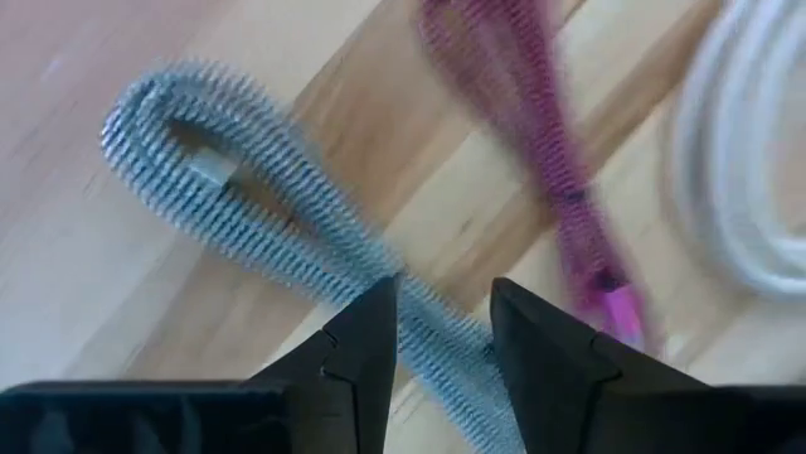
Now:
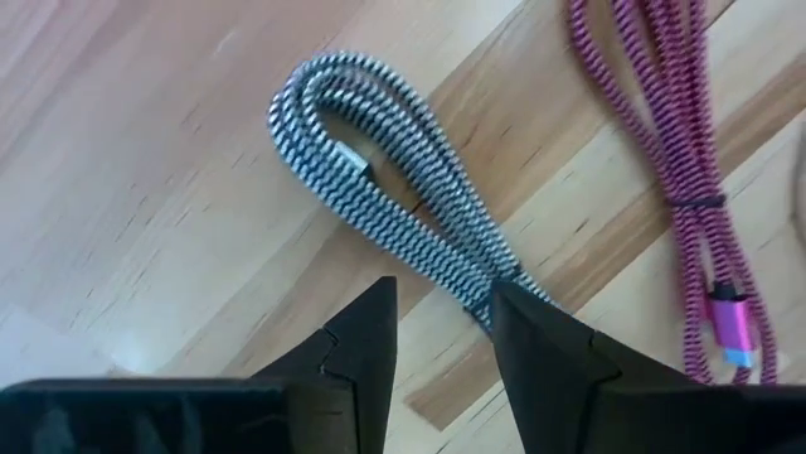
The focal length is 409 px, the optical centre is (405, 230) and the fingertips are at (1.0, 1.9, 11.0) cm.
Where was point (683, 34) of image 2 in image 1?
[530, 46]
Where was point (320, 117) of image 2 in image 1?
[168, 136]
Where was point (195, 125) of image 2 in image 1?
[31, 154]
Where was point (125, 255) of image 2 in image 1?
out of view
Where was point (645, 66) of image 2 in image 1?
[502, 74]
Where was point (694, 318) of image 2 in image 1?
[581, 310]
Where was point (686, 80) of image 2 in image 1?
[540, 88]
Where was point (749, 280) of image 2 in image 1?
[626, 268]
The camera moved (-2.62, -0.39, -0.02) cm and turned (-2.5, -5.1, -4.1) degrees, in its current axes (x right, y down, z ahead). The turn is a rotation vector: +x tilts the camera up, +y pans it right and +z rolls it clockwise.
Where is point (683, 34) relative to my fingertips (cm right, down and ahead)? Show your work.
Match in image 1: (530, 46)
Lens distortion: small
With the camera's turn undone = (530, 46) rotated by (2.5, 5.1, 4.1) degrees = (589, 29)
Parallax in x = 589 - 683 = -94 px
Pixels from centre = 589 - 405 = 184 px
Depth = (focal length * move right - pixels from centre * move ahead) / parallax = (409 * (-2.62) - 184 * (-0.02)) / (-94) = (-1071.58 - (-3.68)) / (-94) = -1067.9 / (-94) = 11.4 cm
Right of the camera = (x - centre x) * depth / focal length = (683 - 405) * 11.4 / 409 = 7.7 cm
Down from the camera = (y - centre y) * depth / focal length = (34 - 230) * 11.4 / 409 = -5.5 cm
From the fingertips = (right, down, depth) - fingertips = (7.7, -5.5, 11.4) - (1.0, 1.9, 11.0) = (6.7, -7.4, 0.4) cm
Is that point where the fingertips would close? no
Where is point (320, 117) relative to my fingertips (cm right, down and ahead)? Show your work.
Match in image 1: (168, 136)
Lens distortion: small
With the camera's turn undone = (168, 136) rotated by (2.5, 5.1, 4.1) degrees = (219, 107)
Parallax in x = 219 - 320 = -101 px
Pixels from centre = 219 - 405 = -186 px
Depth = (focal length * move right - pixels from centre * move ahead) / parallax = (409 * (-2.62) - (-186) * (-0.02)) / (-101) = (-1071.58 - 3.72) / (-101) = -1075.3 / (-101) = 10.6 cm
Right of the camera = (x - centre x) * depth / focal length = (320 - 405) * 10.6 / 409 = -2.2 cm
Down from the camera = (y - centre y) * depth / focal length = (117 - 230) * 10.6 / 409 = -2.9 cm
From the fingertips = (right, down, depth) - fingertips = (-2.2, -2.9, 10.6) - (1.0, 1.9, 11.0) = (-3.2, -4.8, -0.4) cm
Is that point where the fingertips would close? no
